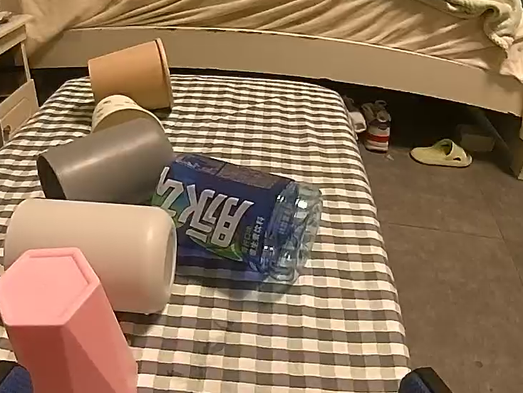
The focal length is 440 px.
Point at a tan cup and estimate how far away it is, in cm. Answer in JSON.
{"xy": [132, 75], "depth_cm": 45.9}
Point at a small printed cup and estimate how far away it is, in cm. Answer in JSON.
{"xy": [117, 110], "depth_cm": 36.8}
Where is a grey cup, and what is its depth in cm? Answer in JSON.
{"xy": [103, 167], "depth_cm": 32.7}
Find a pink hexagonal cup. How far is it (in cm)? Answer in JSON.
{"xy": [67, 339], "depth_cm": 17.9}
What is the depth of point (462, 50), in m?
1.14
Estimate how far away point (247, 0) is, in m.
1.18
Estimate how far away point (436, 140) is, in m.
1.50
